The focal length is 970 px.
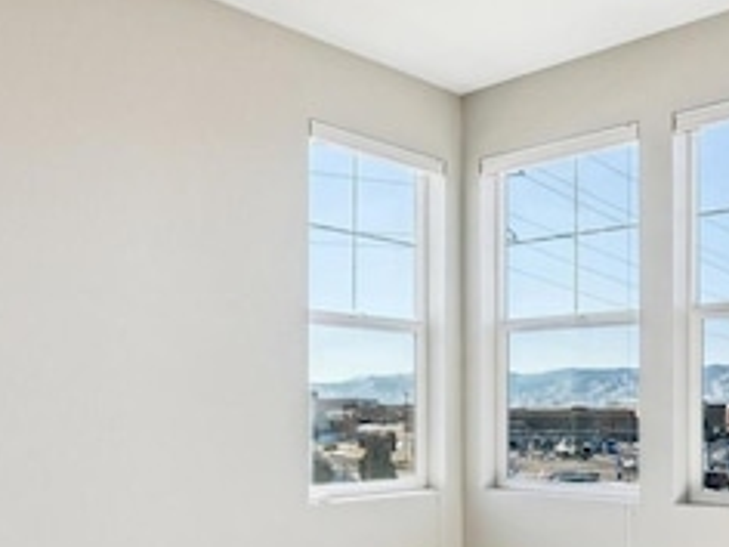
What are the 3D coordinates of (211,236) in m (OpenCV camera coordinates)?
(-0.56, -0.12, 3.75)

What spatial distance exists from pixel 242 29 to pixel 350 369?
1.44 meters

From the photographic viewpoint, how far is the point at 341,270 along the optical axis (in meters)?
4.27

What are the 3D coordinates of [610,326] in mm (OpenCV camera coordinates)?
(1081, 240, 4203)

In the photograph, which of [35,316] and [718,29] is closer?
[35,316]

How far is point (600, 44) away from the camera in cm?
420

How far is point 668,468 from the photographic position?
3821 mm

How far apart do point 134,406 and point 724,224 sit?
2378mm

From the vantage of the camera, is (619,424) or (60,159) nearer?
(60,159)

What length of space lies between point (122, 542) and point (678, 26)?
2905 millimetres

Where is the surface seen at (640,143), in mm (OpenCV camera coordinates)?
(1153, -521, 4074)

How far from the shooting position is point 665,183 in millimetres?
3969

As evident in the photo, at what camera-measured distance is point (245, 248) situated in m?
3.85

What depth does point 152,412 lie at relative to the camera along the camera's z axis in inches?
137

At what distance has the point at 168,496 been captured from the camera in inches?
137

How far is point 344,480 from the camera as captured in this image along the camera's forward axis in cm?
420

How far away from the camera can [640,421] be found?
393cm

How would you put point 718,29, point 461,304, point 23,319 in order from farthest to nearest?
point 461,304, point 718,29, point 23,319

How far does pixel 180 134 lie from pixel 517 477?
2.19 m

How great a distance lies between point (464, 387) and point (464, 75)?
57.1 inches

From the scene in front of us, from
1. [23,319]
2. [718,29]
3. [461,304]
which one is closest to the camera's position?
[23,319]

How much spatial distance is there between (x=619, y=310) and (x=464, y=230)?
0.92 m

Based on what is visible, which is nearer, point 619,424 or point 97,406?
point 97,406
